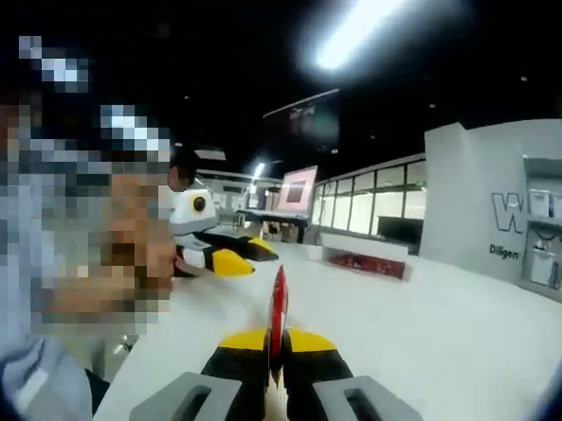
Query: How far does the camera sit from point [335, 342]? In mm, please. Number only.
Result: 157
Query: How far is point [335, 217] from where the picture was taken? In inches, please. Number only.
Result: 198.3
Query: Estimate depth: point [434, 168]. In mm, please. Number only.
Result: 2165
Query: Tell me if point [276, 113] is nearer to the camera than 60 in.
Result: Yes
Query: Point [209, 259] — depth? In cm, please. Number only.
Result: 20.9
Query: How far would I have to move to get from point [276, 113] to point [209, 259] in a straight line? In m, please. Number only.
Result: 1.141
